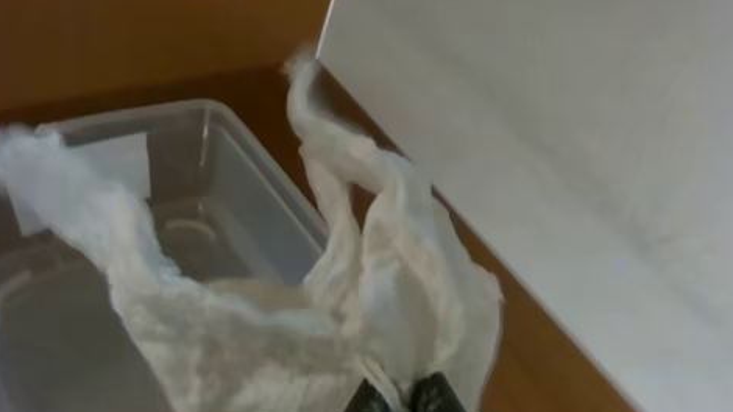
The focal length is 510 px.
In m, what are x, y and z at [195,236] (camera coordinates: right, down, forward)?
(-0.133, 0.024, 0.409)

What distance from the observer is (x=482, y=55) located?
0.44 m

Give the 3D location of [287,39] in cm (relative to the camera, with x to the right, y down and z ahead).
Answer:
(-8.6, -18.4, 57.3)

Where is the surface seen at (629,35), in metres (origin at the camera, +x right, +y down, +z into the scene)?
(0.187, -0.122, 0.346)

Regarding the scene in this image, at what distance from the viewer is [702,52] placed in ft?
1.03

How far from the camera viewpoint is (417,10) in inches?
19.04

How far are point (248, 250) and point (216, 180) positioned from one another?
6.1 centimetres

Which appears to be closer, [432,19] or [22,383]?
[22,383]

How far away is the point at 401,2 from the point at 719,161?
31.4 cm

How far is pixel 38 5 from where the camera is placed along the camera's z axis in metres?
0.41

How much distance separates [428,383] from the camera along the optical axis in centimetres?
8.3

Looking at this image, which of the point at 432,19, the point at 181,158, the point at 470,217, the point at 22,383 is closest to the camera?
the point at 22,383

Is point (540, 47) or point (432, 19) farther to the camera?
point (432, 19)

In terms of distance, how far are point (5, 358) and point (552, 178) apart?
0.41 metres

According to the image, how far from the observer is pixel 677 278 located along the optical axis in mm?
374

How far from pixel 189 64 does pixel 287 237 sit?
24.9 centimetres

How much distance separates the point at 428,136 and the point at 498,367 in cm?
23.9

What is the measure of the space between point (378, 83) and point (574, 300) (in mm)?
300

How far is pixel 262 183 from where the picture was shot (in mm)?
366

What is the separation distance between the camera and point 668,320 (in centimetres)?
38.9

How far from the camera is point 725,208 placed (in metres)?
0.33

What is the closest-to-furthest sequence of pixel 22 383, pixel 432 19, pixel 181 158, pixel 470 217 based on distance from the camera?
1. pixel 22 383
2. pixel 181 158
3. pixel 432 19
4. pixel 470 217

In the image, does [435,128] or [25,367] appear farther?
[435,128]
